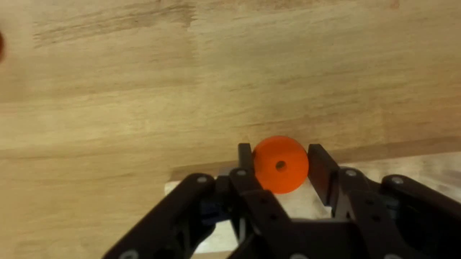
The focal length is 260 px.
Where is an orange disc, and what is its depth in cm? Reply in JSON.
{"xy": [279, 153], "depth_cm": 16.2}
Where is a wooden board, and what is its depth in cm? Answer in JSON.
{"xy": [146, 83], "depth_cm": 20.8}
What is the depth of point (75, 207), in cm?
21.4
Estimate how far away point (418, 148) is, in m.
0.19
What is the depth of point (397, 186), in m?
0.11
